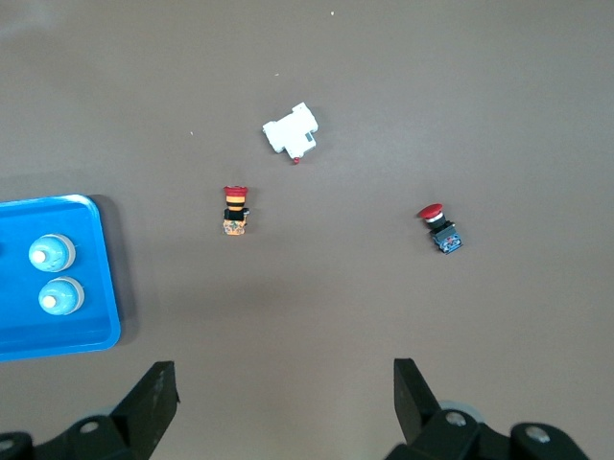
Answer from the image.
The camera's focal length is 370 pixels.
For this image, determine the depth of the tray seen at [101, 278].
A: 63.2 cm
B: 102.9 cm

A: 63.2 cm

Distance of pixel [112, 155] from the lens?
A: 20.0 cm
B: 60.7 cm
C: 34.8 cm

B: 60.7 cm

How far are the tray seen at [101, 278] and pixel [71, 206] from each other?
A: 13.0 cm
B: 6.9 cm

A: 13.0 cm

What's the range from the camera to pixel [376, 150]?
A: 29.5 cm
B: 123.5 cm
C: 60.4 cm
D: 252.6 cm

C: 60.4 cm

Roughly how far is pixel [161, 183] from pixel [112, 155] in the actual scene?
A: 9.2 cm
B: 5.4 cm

A: 9.2 cm

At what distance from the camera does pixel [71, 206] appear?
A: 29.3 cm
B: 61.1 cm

B: 61.1 cm

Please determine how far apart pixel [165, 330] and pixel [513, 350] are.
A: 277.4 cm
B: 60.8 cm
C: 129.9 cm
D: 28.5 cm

B: 60.8 cm

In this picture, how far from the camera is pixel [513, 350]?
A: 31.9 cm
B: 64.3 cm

B: 64.3 cm

